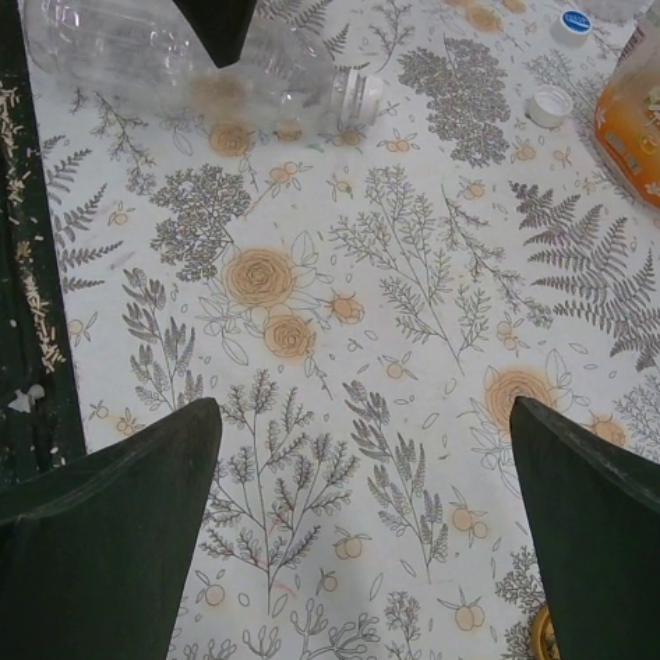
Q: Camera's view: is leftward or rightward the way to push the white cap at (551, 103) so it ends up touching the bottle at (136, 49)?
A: leftward
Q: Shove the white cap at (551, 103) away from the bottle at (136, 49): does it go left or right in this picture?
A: right
